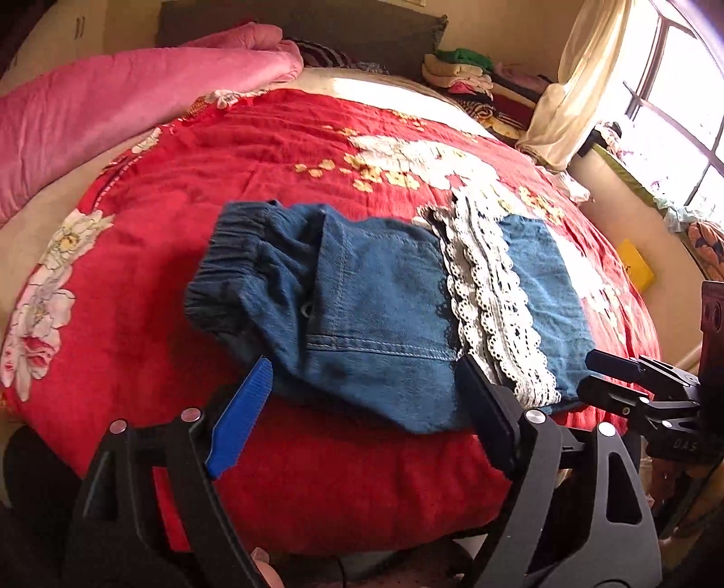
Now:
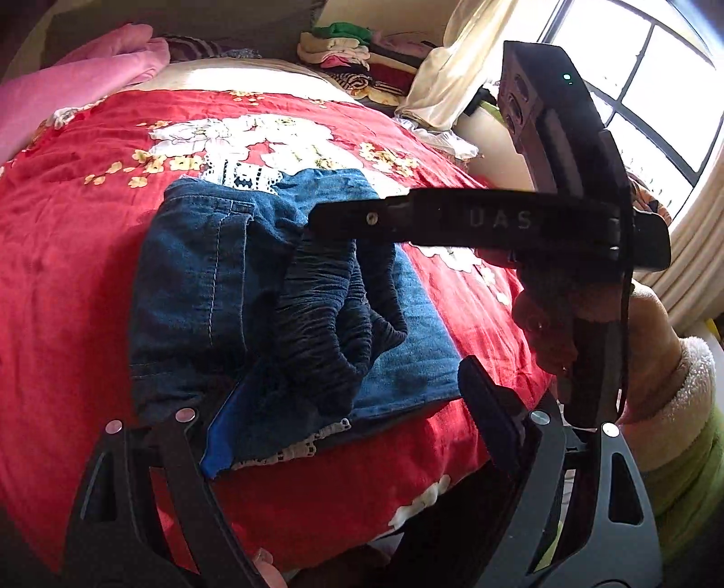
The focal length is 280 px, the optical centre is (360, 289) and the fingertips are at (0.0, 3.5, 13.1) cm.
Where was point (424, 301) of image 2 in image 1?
[588, 329]
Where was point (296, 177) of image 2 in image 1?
[509, 218]
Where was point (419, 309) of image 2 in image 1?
[587, 334]
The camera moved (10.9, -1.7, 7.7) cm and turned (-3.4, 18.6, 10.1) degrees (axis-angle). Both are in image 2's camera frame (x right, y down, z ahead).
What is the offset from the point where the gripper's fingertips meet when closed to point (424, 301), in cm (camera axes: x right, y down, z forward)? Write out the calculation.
In image 1: (588, 329)
Lens distortion: too large to triangulate
Depth ≈ 20.1 cm
Right of the camera = (x - centre x) * depth / focal length = (424 - 360) * 20.1 / 280 = 4.6 cm
Down from the camera = (y - centre y) * depth / focal length = (301 - 289) * 20.1 / 280 = 0.9 cm
From the fingertips = (right, down, depth) - fingertips = (4.6, 0.9, 20.1) - (0.0, 3.5, 13.1) = (4.6, -2.6, 7.0) cm
Would closing now pinch that exact spot? no
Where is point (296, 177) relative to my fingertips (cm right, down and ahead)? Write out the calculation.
In image 1: (509, 218)
Lens distortion: too large to triangulate
Depth ≈ 22.0 cm
Right of the camera ≈ -5.5 cm
Down from the camera ≈ -9.5 cm
From the fingertips = (right, down, depth) - fingertips = (-5.5, -9.5, 22.0) - (0.0, 3.5, 13.1) = (-5.5, -13.0, 8.9) cm
Would closing now pinch that exact spot? no
